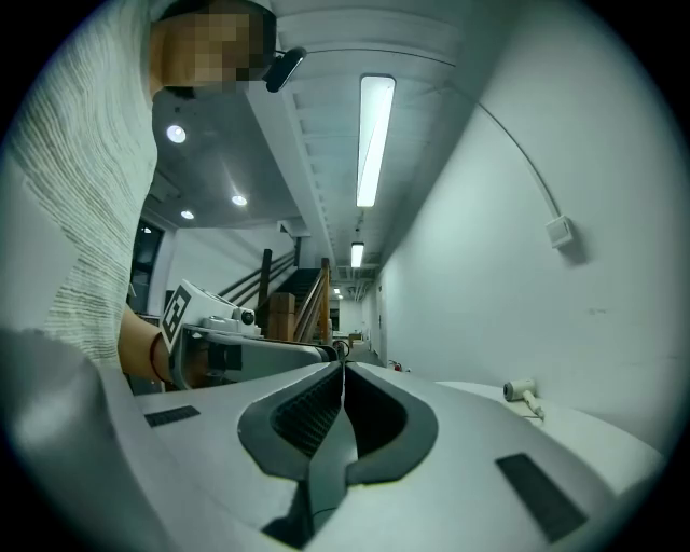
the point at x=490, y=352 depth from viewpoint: 24.8 in.
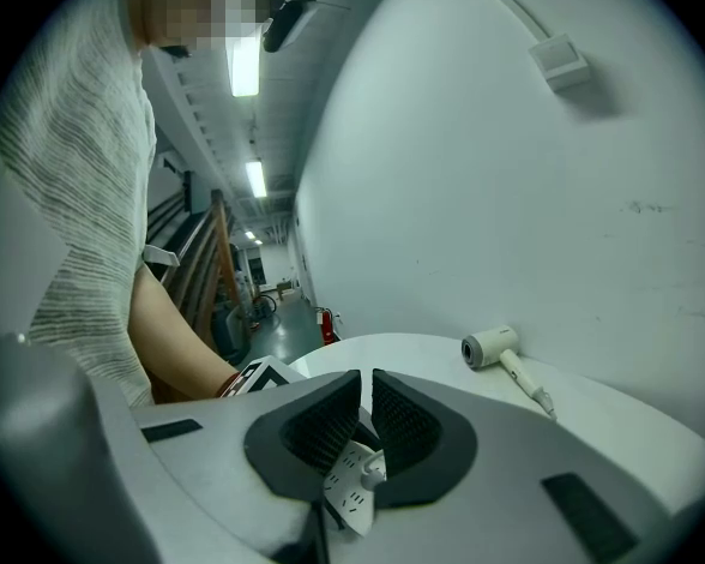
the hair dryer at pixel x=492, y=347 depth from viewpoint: 11.8 in.
